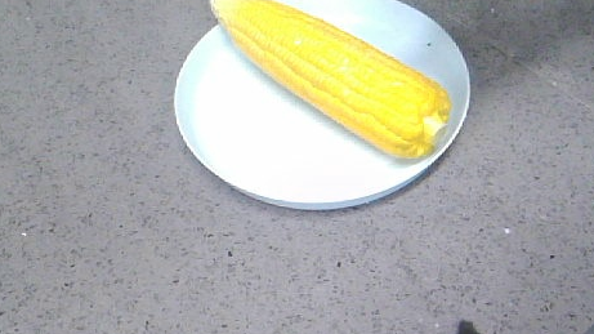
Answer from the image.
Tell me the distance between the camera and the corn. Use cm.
That's 36.2 cm.
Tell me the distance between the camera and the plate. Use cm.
That's 39.9 cm.
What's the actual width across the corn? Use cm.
I'd say 4.6 cm.
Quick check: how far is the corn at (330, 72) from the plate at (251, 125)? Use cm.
Close to 6.6 cm.
